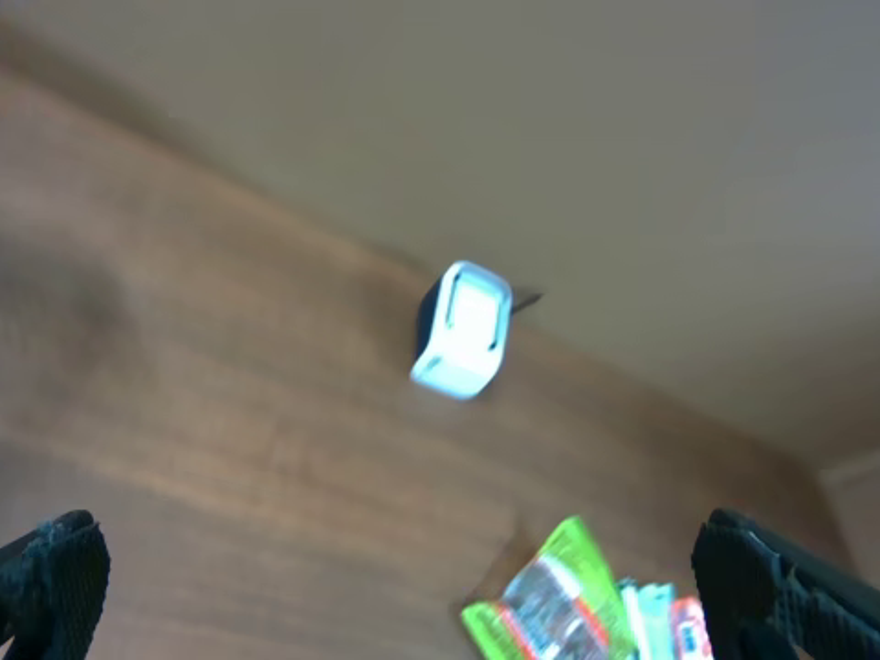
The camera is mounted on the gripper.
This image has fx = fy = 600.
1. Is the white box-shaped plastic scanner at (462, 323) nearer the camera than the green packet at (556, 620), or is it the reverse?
green packet
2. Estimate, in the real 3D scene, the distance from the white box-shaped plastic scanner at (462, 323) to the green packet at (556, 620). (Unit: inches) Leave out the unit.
12
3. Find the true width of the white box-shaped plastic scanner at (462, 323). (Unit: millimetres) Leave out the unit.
100
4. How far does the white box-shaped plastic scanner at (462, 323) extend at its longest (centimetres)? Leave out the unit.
15
